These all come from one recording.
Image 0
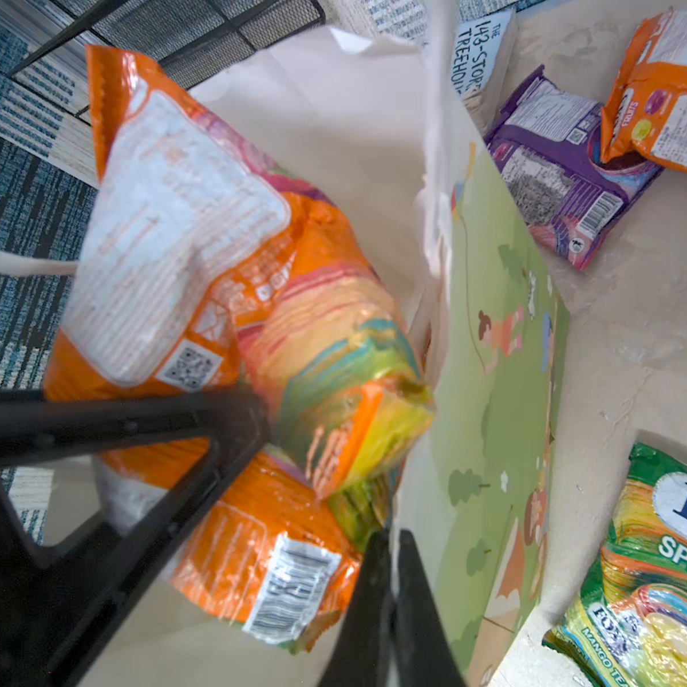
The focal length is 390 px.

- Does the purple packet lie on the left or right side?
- Right.
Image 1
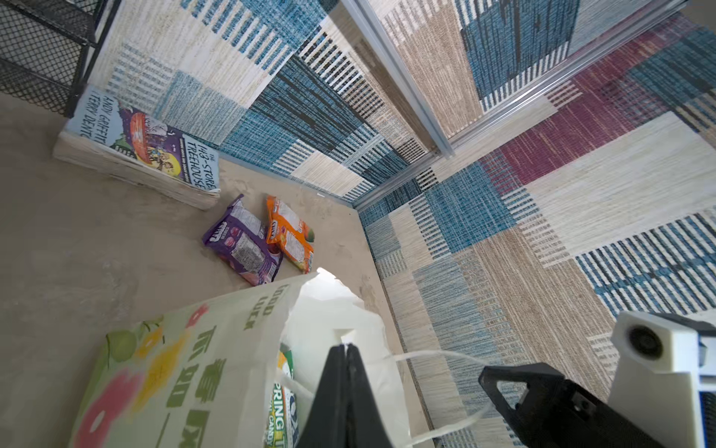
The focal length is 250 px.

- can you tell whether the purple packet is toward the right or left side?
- Left.
